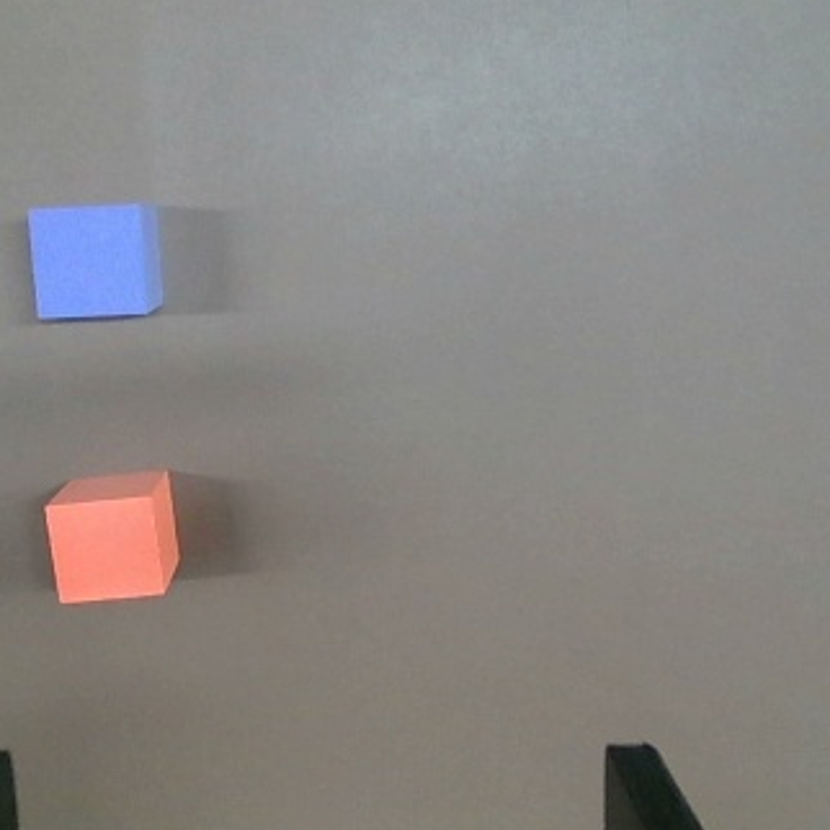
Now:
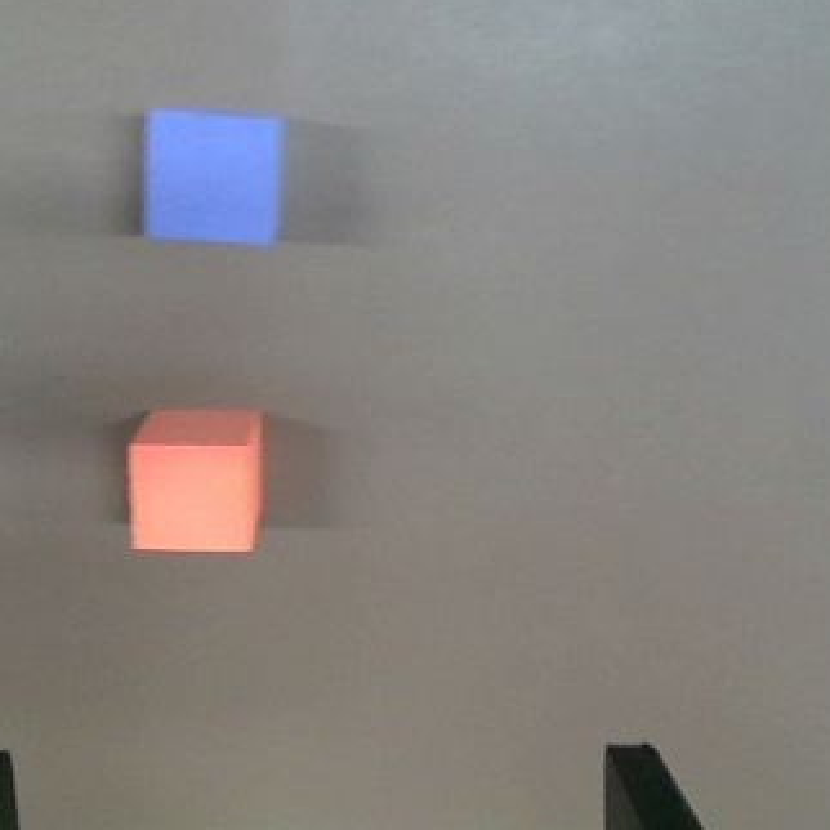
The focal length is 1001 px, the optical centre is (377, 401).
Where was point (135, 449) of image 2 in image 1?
[51, 509]
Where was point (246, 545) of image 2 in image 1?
[163, 585]
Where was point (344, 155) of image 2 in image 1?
[215, 232]
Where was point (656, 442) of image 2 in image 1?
[534, 456]
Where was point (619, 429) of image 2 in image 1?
[499, 448]
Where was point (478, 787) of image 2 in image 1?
[424, 812]
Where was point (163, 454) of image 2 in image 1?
[77, 509]
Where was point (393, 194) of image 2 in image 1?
[262, 261]
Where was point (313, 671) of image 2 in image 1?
[251, 712]
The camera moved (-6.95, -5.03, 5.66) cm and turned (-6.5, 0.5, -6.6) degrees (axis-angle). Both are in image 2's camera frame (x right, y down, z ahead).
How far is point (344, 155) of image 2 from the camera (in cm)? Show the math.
Match in image 1: (215, 232)
Lens distortion: small
With the camera's turn undone = (215, 232) rotated by (6.5, -0.5, 6.6) degrees = (229, 94)
Shift in x = 229 - 344 = -115 px
Pixels from centre = 229 - 377 = -148 px
Depth = (focal length * move right - pixels from centre * move ahead) / shift = (1001 * (-6.95) - (-148) * 5.66) / (-115) = (-6956.95 - (-837.68)) / (-115) = -6119.27 / (-115) = 53.2 cm
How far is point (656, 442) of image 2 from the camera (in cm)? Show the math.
Match in image 1: (534, 456)
Lens distortion: small
With the camera's turn undone = (534, 456) rotated by (6.5, -0.5, 6.6) degrees = (524, 360)
Shift in x = 524 - 656 = -132 px
Pixels from centre = 524 - 377 = 147 px
Depth = (focal length * move right - pixels from centre * move ahead) / shift = (1001 * (-6.95) - 147 * 5.66) / (-132) = (-6956.95 - 832.02) / (-132) = -7788.97 / (-132) = 59.0 cm
